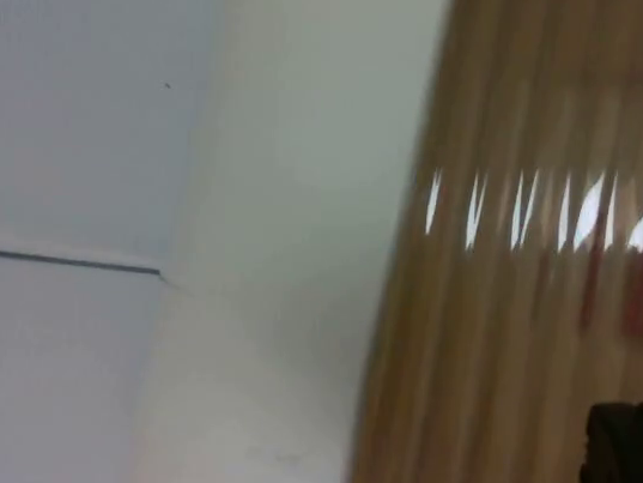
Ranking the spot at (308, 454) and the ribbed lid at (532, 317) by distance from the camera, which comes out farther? The spot at (308, 454).
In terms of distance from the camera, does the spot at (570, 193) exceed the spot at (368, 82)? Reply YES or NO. NO.
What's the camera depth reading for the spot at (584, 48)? About 37 cm.
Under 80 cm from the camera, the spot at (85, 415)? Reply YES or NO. YES.
